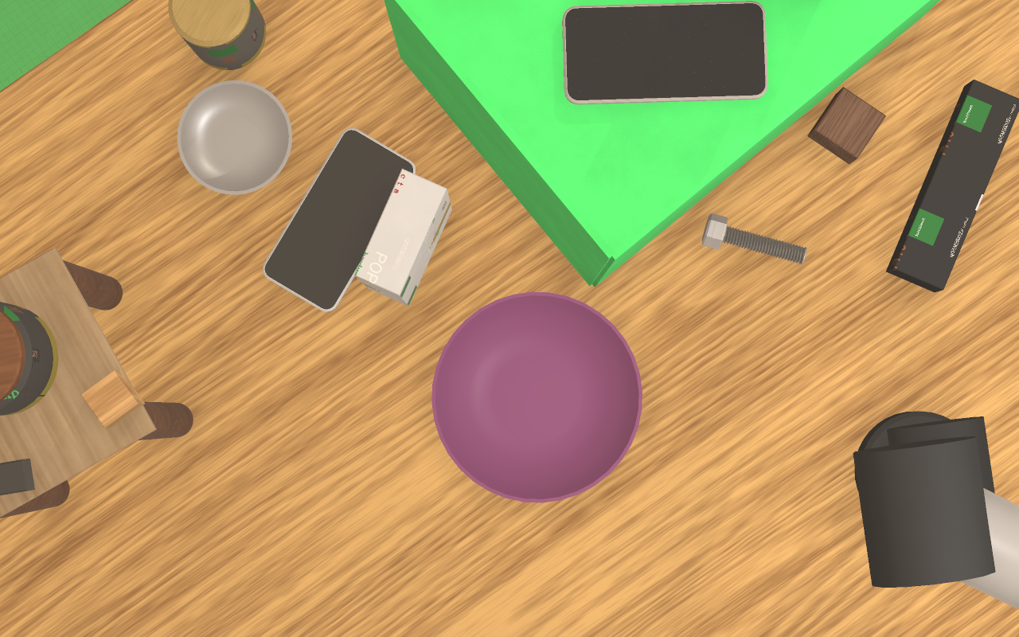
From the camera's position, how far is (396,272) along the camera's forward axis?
5.193 ft

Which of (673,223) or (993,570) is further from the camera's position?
(673,223)

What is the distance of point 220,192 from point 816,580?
0.608 meters

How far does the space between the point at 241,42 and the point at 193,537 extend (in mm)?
423

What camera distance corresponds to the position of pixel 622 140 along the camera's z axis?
143.9 cm

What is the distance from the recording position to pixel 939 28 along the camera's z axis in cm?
176.3

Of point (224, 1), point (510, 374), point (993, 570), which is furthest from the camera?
point (510, 374)

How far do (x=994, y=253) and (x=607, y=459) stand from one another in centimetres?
38.0

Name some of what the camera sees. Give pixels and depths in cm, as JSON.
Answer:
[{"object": "phone", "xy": [665, 52], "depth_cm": 143.4}, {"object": "box", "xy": [954, 186], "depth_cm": 171.8}]

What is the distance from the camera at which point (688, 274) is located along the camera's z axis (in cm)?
175.2

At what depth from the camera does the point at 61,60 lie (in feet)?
5.770

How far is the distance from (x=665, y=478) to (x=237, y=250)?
16.41 inches

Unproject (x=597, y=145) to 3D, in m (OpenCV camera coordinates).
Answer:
(0.062, -0.123, 1.439)

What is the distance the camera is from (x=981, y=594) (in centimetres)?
174.1

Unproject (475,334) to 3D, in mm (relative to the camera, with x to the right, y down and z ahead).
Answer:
(-29, 14, 1727)

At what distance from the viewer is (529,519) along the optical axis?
174.2 cm

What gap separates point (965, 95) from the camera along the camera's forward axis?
1733 millimetres

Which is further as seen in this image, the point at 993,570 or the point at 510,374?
the point at 510,374
